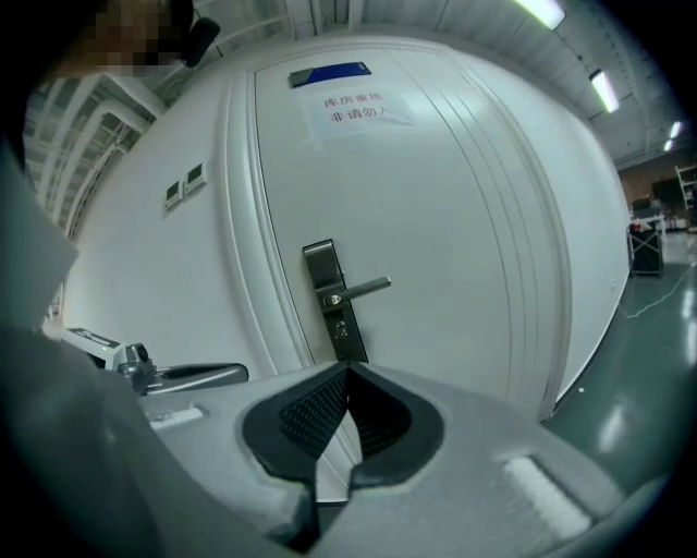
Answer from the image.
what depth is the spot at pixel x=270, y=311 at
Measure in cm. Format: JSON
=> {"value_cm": 35.3}
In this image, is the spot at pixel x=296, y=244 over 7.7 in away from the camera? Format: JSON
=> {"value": true}
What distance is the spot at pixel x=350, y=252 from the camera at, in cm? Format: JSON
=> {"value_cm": 36.0}
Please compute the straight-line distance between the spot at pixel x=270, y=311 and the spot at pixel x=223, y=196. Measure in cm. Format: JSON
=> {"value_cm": 32.6}
